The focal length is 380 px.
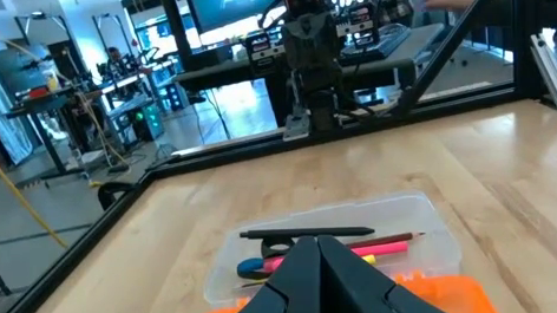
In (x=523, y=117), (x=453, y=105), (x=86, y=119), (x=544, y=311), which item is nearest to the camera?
(x=544, y=311)

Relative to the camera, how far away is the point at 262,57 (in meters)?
0.55

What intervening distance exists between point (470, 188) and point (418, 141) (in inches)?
7.39

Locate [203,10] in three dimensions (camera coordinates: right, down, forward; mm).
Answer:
(-223, -433, 1162)

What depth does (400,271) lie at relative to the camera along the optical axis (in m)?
0.34

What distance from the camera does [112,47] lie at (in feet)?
14.99

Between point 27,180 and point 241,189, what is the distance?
4553 millimetres

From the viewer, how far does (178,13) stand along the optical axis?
120.6 centimetres

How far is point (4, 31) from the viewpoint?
4465 millimetres

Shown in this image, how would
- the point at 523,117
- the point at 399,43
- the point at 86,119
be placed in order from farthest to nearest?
1. the point at 86,119
2. the point at 399,43
3. the point at 523,117

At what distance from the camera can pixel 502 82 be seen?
2.351 feet

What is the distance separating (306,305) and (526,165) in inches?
19.54

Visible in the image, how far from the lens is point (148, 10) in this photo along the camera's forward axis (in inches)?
188.28

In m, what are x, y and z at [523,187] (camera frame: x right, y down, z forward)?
(0.271, 0.034, 0.420)

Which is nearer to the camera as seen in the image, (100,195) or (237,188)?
(237,188)

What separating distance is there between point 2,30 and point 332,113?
5.16 m

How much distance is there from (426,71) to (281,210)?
381 millimetres

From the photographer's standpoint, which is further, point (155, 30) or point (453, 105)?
point (155, 30)

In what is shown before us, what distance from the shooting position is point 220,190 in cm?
64.0

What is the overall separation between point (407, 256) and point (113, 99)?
4651 mm

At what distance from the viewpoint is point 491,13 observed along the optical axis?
674 mm

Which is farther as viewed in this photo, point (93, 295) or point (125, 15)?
point (125, 15)

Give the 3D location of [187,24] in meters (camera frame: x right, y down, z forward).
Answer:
(-0.284, -0.407, 1.207)
